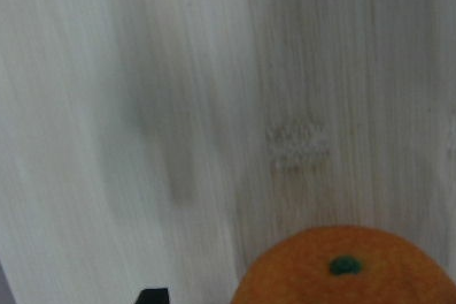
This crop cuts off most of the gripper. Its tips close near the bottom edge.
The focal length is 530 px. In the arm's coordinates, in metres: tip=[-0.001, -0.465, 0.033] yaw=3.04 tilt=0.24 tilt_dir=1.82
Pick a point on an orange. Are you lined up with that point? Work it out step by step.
Orange: at (341, 303)
Going straight down, the gripper lands at: (317, 252)
Error right in the image ≈ 0.000 m
Error up in the image ≈ 0.016 m, after correcting for the viewing angle (in raw pixels, the point is below the landing spot)
Image right, in the arm's axes = (cos(yaw), sin(yaw)) = (cos(3.04), sin(3.04)) = (-0.995, 0.101)
Image up, in the arm's axes = (-sin(yaw), cos(yaw)) = (-0.101, -0.995)
Move = error right · image right + error up · image up = 0.000 · (-0.995, 0.101) + 0.016 · (-0.101, -0.995) = (-0.002, -0.016) m
Goal = tip + move = (-0.001, -0.465) + (-0.002, -0.016) = (-0.003, -0.481) m
Length of the move = √((-0.002)² + (-0.016)²) = 0.016 m
Lined up (within 0.02 m)? 0.016 < 0.02, so yes
